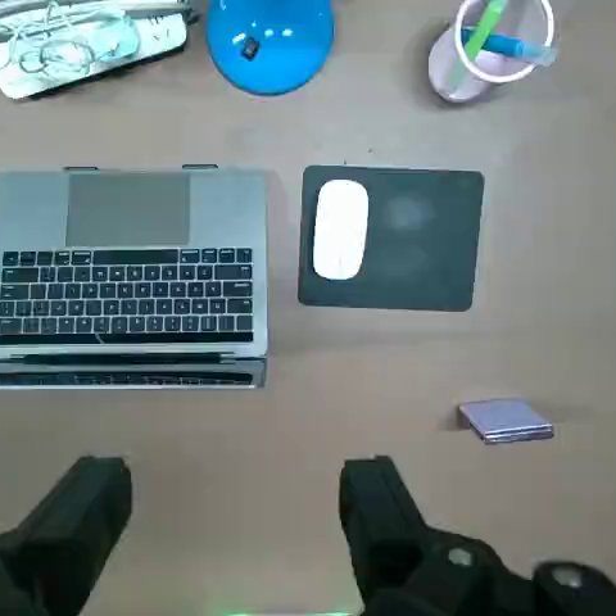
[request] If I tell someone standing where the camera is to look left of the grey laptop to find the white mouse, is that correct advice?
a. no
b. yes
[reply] a
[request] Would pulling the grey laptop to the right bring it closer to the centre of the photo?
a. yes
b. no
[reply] a
